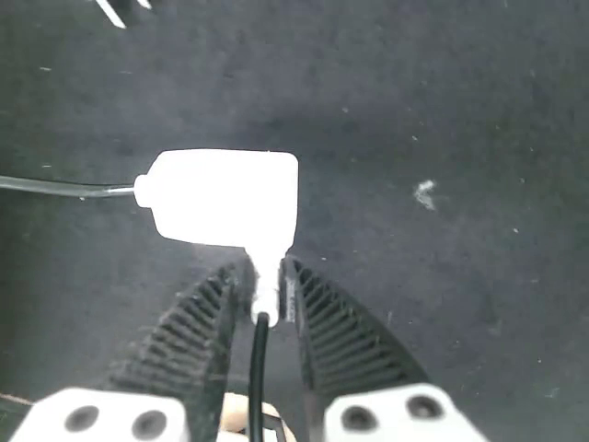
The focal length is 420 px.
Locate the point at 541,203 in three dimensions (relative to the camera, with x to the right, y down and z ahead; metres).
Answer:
(0.113, -0.005, 0.188)

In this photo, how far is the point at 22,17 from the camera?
166 millimetres

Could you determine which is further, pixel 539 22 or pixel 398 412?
pixel 539 22

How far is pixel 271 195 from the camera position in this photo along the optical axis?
5.34 inches

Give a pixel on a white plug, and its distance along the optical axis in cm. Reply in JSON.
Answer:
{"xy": [268, 297], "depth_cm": 13.5}

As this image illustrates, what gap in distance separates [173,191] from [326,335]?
7.3 cm

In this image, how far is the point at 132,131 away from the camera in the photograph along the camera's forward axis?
18.4cm

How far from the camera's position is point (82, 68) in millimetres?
174

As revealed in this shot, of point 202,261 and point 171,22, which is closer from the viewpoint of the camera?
point 171,22

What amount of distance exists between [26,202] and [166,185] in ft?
0.338

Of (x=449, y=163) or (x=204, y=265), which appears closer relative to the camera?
(x=449, y=163)

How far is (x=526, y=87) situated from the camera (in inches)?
6.66

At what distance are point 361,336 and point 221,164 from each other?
7.4 centimetres

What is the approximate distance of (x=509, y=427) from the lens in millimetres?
243

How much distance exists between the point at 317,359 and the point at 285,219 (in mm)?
57

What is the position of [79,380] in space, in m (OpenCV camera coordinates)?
(-0.123, 0.097, 0.245)

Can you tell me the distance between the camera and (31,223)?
0.204 metres

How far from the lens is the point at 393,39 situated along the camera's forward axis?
0.539ft
